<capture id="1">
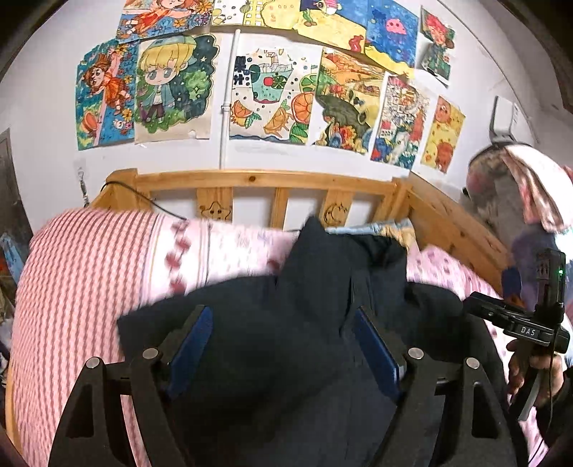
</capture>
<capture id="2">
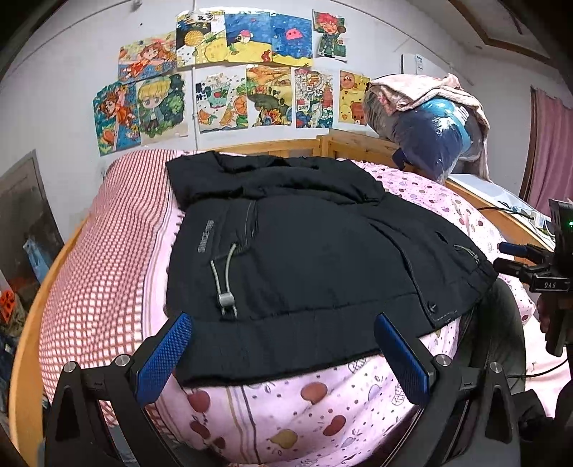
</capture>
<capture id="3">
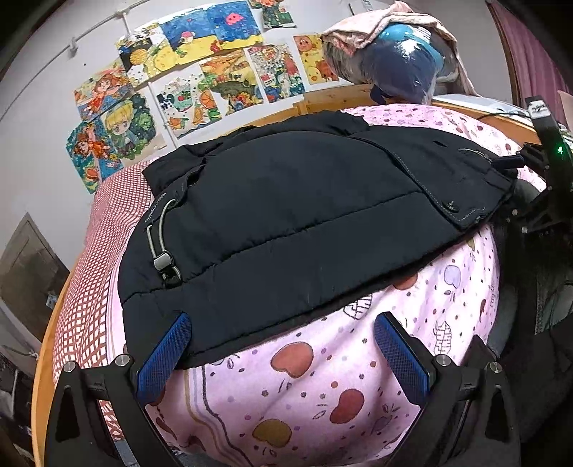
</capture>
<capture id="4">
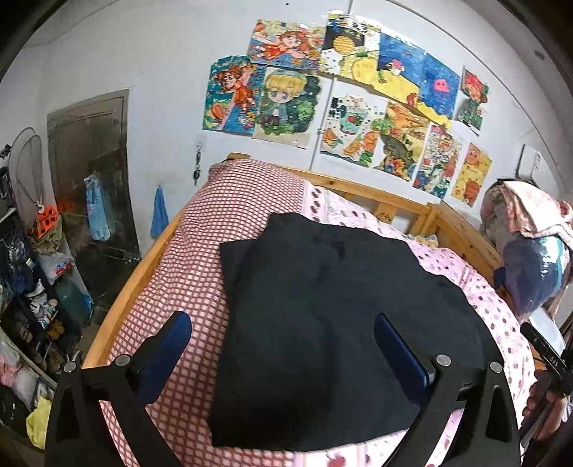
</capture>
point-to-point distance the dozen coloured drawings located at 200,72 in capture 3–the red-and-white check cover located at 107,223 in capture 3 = 97.9 centimetres.
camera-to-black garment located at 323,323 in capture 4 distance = 17.6 centimetres.
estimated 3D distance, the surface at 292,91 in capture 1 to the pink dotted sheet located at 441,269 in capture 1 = 66.2 centimetres.
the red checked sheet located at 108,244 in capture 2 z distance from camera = 26.3 centimetres.
